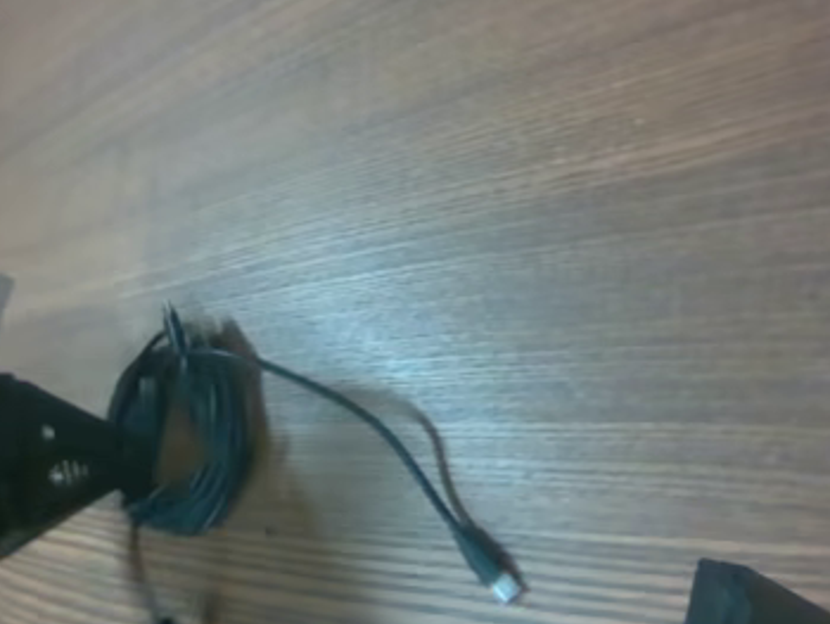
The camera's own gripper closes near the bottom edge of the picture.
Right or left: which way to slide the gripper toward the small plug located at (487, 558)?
right

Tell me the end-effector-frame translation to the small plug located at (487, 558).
right 52 mm, then down 115 mm, then forward 134 mm

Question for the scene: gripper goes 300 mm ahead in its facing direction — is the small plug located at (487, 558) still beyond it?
no

